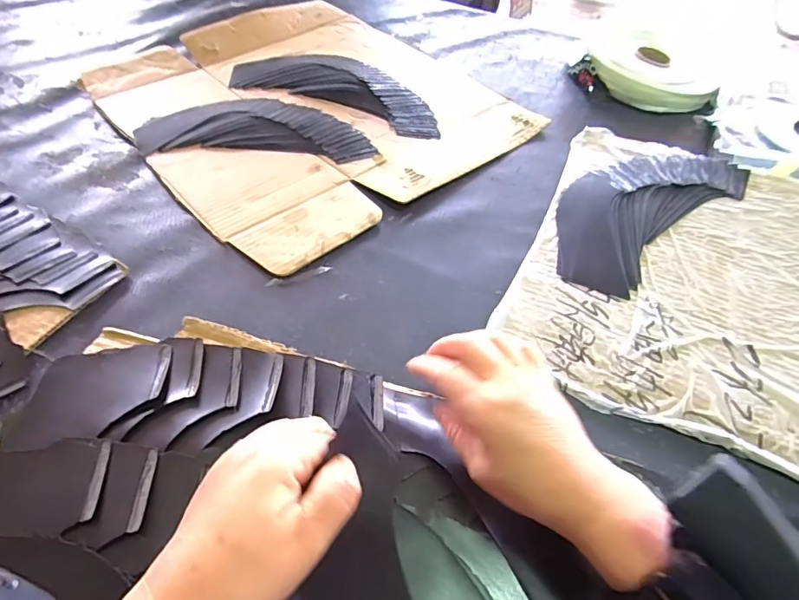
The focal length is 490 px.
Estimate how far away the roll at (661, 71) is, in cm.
65.4
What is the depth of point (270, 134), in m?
0.56
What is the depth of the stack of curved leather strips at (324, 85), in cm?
63.3
